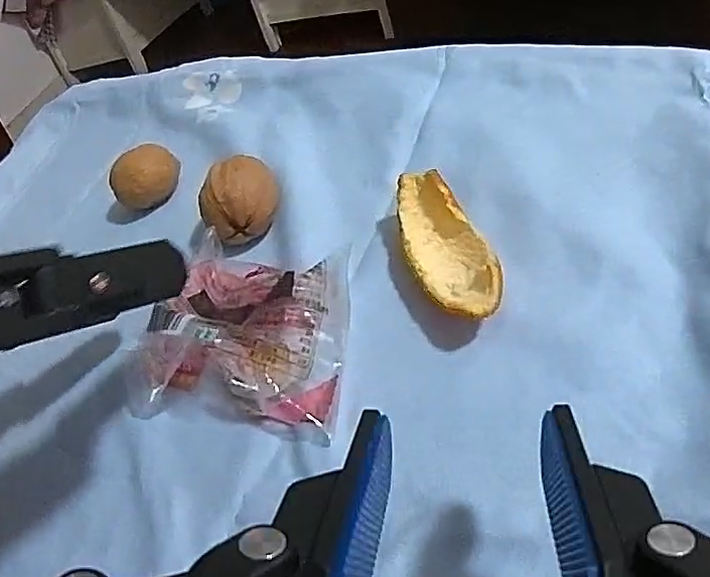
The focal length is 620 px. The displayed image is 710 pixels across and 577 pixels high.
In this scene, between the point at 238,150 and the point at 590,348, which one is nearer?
the point at 590,348

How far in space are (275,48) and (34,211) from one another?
1.401m

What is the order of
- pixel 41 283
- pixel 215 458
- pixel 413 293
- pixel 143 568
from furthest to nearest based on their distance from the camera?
pixel 413 293
pixel 215 458
pixel 143 568
pixel 41 283

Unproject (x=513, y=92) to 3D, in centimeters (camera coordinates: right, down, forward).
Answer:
(7.1, -9.2, 27.1)

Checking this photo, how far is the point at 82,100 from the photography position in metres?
0.429

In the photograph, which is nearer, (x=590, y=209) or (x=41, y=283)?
(x=41, y=283)

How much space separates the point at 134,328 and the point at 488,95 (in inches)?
7.53

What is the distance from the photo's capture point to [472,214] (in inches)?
9.27

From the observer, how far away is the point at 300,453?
0.624ft

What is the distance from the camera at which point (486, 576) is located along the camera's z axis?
146mm

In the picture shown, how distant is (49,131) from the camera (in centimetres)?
42.6

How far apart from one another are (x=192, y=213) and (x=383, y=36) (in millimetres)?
1321

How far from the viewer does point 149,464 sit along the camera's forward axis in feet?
0.675

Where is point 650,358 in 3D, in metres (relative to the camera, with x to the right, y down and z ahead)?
(0.088, 0.022, 0.172)

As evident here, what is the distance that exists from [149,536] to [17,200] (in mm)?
292

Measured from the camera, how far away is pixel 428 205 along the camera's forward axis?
0.226m

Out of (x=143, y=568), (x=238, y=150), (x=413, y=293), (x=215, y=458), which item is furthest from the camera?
(x=238, y=150)

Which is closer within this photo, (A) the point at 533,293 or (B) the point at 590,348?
(B) the point at 590,348

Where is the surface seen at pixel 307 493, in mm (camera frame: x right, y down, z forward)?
(-9, 33, 98)

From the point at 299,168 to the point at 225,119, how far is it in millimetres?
78

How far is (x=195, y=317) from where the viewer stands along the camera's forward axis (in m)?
0.207

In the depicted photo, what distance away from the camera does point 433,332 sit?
0.679ft

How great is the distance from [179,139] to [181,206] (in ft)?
0.215
